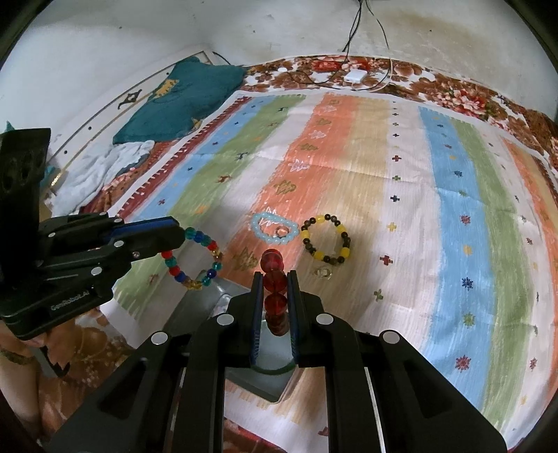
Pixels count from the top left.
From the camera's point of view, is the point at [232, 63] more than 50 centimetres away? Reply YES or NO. YES
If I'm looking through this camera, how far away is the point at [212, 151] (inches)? roughly 20.6 inches
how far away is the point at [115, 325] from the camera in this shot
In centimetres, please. roughly 25.7 centimetres
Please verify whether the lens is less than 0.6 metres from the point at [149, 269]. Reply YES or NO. YES
